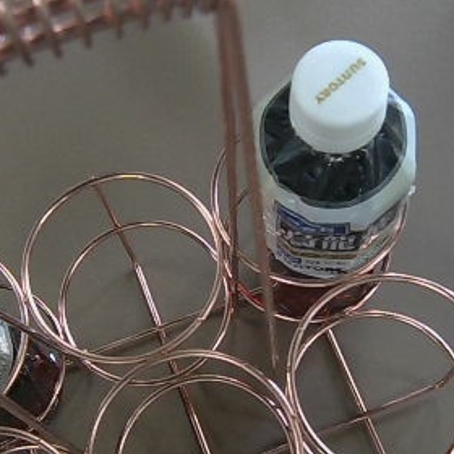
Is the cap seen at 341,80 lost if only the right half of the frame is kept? no
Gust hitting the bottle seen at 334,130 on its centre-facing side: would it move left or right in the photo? right
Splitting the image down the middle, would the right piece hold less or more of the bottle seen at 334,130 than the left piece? more
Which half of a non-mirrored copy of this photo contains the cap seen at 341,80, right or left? right
